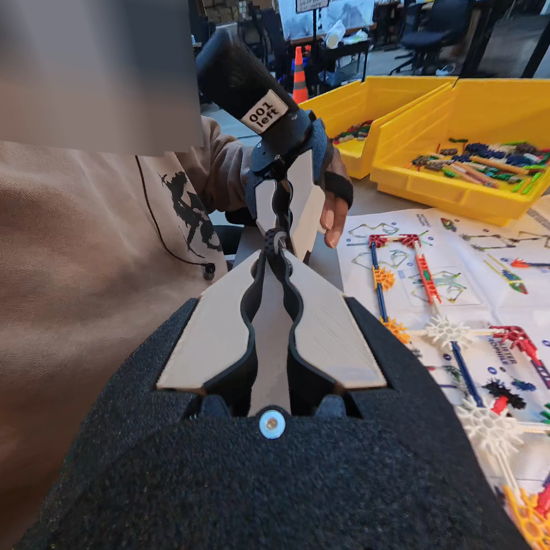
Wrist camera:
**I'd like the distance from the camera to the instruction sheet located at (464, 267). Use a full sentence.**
The depth of the instruction sheet located at (464, 267) is 27.9 cm.

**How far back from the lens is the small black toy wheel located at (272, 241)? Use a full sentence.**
The small black toy wheel located at (272, 241) has a depth from the camera of 15.3 cm.

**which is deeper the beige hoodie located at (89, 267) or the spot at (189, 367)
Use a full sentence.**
Between the beige hoodie located at (89, 267) and the spot at (189, 367), the more distant from the lens is the beige hoodie located at (89, 267).

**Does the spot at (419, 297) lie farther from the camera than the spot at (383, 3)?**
no

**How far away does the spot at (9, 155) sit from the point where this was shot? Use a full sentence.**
In camera coordinates, the spot at (9, 155) has a depth of 13.6 cm.

